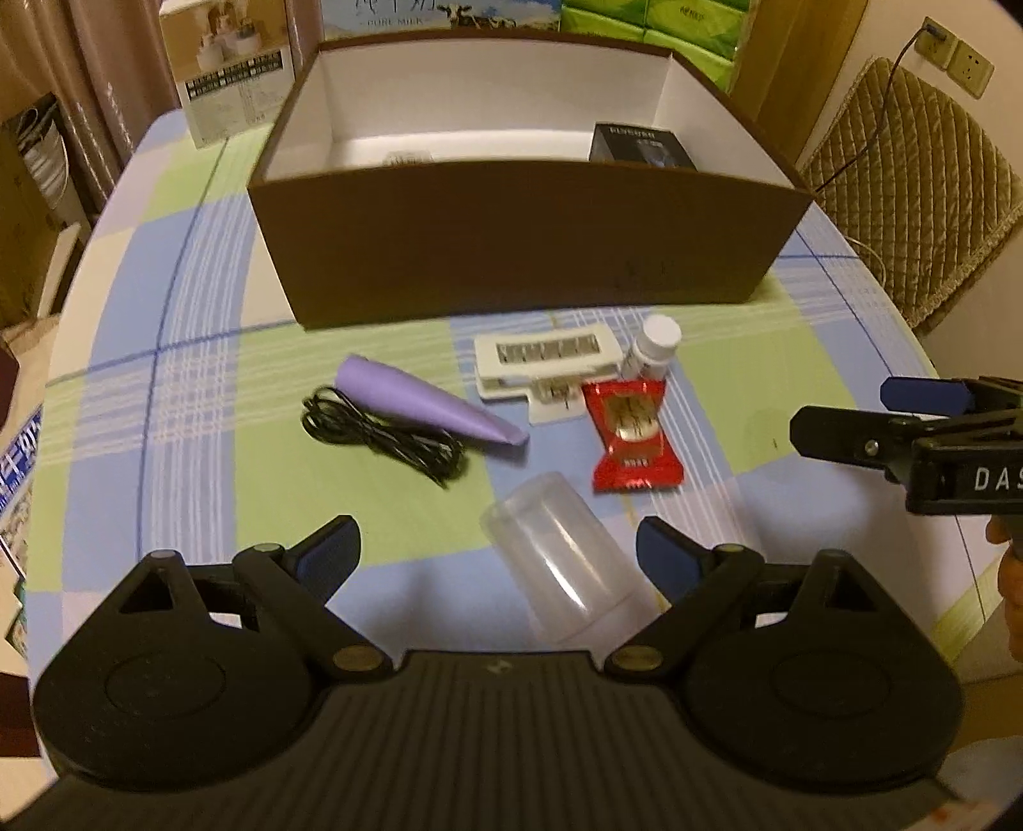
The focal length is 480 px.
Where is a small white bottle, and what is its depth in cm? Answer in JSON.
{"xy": [651, 350], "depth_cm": 26.3}
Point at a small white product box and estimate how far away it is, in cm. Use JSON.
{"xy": [229, 50], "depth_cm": 32.3}
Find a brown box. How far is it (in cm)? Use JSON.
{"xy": [424, 177], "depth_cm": 21.2}
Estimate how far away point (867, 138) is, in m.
0.594
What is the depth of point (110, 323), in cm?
28.9
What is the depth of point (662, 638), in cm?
6.5
